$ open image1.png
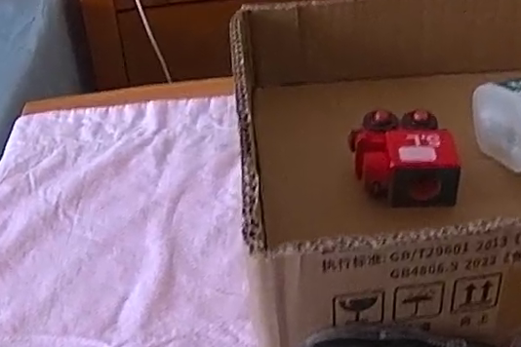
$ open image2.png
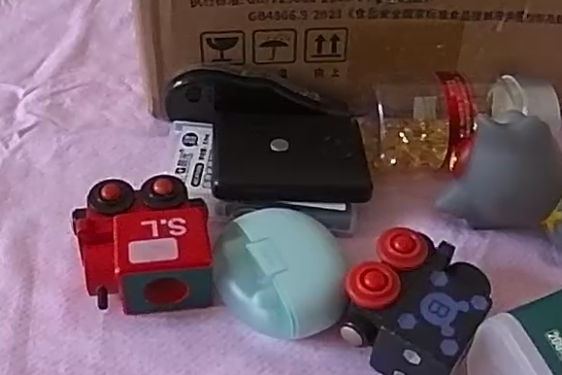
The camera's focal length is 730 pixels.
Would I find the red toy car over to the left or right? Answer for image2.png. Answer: Left.
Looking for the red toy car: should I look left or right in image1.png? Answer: Right.
